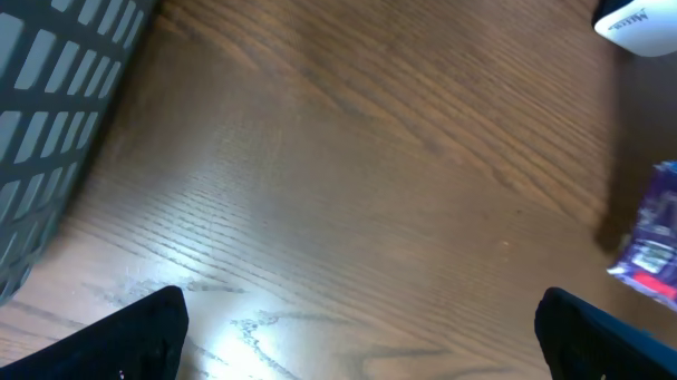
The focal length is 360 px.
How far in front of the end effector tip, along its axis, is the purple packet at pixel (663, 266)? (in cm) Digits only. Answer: 18.5
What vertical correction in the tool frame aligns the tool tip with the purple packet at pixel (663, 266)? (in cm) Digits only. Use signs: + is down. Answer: 14.0
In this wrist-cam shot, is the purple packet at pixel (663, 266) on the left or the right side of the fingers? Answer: right
